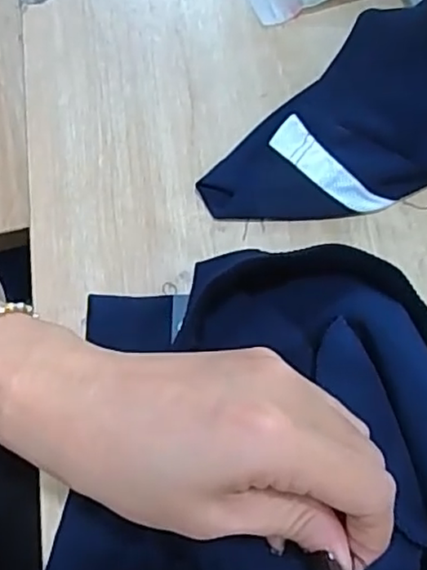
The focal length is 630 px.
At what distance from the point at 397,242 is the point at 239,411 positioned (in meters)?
0.228

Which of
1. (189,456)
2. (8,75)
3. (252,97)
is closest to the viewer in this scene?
(189,456)

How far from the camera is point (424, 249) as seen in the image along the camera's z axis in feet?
1.268

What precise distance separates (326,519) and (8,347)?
0.129 metres

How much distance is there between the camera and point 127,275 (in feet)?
1.257

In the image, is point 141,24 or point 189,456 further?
point 141,24

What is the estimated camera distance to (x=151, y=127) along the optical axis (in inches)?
16.59

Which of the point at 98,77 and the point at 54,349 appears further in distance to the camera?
the point at 98,77

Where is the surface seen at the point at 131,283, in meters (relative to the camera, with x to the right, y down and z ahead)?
(-0.049, -0.001, 0.382)

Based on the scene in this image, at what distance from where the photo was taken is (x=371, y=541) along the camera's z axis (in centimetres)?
21.4

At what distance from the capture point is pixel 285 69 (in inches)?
17.40

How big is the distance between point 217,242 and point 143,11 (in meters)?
0.195

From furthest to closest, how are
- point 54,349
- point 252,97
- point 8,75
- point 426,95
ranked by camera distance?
point 8,75 → point 252,97 → point 426,95 → point 54,349

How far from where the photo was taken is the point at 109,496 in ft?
0.714

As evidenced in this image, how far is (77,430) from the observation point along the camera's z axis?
21.3 centimetres

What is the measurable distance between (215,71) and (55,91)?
0.364 ft

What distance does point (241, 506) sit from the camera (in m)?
0.214

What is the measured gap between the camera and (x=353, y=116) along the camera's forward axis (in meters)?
0.399

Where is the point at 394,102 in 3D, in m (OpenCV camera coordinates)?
(0.114, -0.115, 0.388)

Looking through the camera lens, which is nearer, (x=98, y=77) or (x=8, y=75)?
(x=98, y=77)

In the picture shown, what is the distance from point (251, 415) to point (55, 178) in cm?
26.5

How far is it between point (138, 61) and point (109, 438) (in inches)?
12.31

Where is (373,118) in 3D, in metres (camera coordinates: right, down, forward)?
(0.102, -0.107, 0.394)
